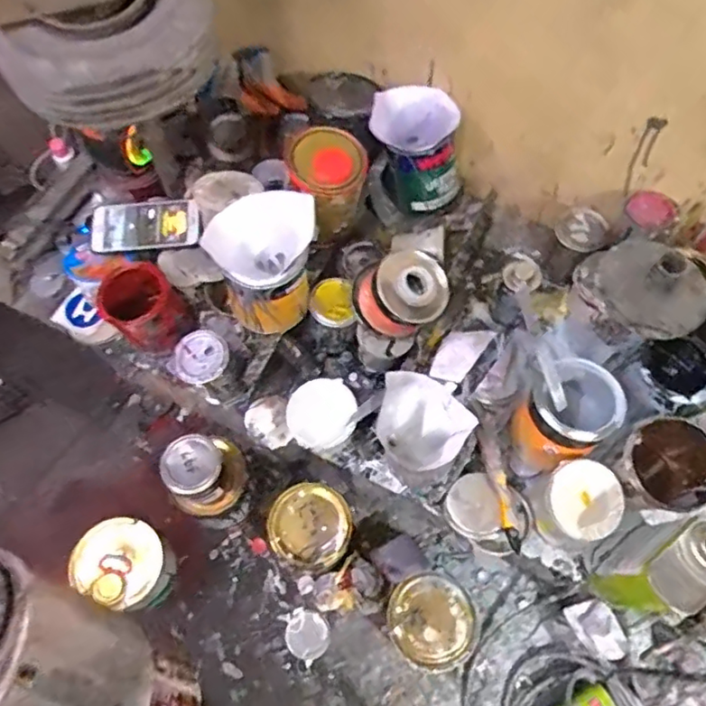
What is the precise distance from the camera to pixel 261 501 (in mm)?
1397

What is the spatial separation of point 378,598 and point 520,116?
1008mm

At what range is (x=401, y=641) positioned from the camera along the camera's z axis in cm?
109.6

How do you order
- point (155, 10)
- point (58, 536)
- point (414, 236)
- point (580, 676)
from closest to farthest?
point (155, 10)
point (414, 236)
point (580, 676)
point (58, 536)

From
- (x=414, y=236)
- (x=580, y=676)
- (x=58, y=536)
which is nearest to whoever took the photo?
(x=414, y=236)

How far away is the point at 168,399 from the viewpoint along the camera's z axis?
150.3cm

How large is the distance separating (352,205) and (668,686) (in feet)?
3.910

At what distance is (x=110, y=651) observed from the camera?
1.477 ft

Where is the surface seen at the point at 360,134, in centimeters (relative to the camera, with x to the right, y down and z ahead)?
(1.2, -34.0, 92.3)

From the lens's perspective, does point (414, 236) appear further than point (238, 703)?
No

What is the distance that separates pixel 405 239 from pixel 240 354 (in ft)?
1.034

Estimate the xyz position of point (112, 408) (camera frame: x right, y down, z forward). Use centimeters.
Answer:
(-61.1, 14.1, 150.9)

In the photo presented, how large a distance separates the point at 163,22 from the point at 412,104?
1.329 ft

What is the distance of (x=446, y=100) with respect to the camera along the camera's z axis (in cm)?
87.3

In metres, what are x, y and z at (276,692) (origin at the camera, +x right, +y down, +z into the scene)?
(-0.161, 0.717, 1.253)

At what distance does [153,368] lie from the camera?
0.904m

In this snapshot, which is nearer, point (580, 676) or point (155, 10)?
point (155, 10)

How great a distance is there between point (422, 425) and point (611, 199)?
484 mm

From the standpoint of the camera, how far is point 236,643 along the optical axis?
4.261 ft

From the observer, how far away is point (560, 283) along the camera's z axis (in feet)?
3.093

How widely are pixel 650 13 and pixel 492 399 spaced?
51.2 centimetres

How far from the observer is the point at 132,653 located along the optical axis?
1.536 ft
